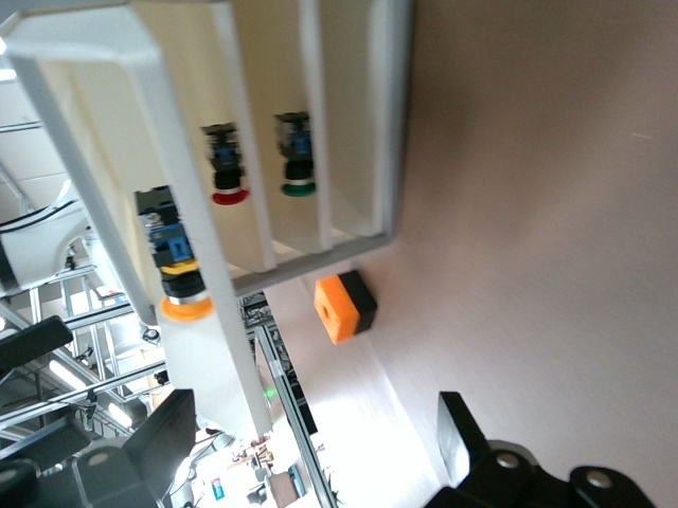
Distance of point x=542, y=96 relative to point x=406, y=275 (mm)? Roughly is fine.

270 mm

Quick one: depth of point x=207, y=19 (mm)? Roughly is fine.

302 mm

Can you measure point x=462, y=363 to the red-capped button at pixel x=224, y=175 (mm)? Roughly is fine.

319 mm

